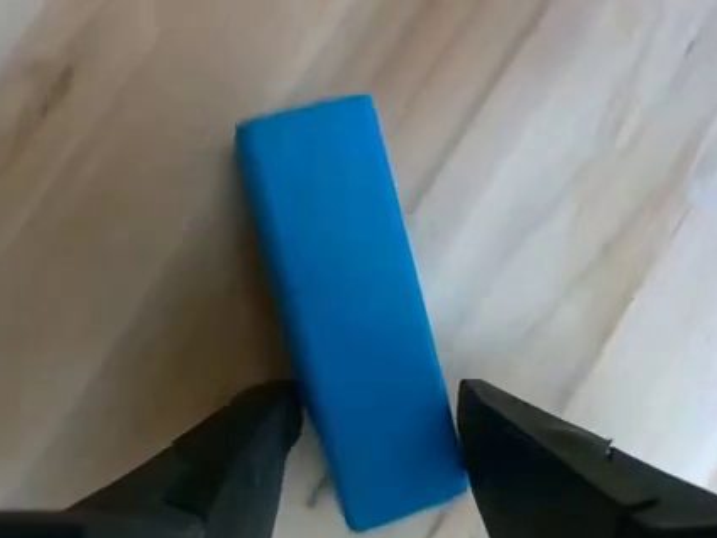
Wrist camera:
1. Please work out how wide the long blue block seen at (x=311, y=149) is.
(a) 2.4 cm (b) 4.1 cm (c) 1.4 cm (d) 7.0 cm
(a)
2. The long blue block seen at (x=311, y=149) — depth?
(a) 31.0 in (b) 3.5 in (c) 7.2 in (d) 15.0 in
(b)
